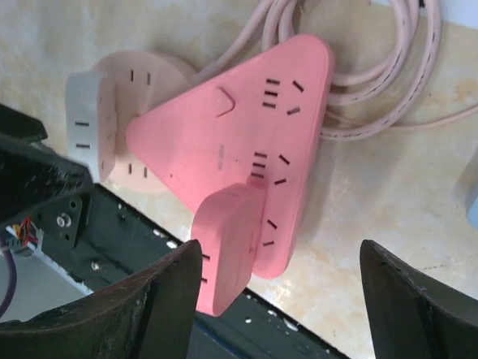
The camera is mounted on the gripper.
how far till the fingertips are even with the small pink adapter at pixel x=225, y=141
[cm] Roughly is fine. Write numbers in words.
Eight centimetres
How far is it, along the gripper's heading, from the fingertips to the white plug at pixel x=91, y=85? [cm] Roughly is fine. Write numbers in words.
Eleven centimetres
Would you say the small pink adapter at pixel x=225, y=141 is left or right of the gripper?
Left
